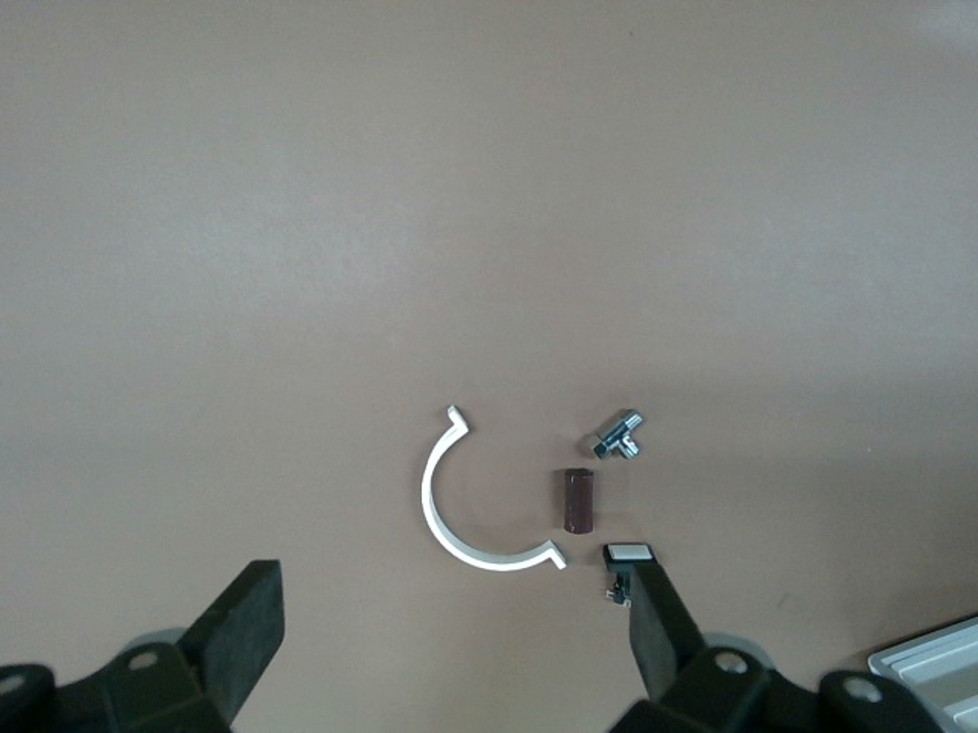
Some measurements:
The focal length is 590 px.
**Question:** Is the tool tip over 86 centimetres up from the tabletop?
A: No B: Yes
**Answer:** A: No

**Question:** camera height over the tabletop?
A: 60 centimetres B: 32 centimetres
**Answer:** A: 60 centimetres

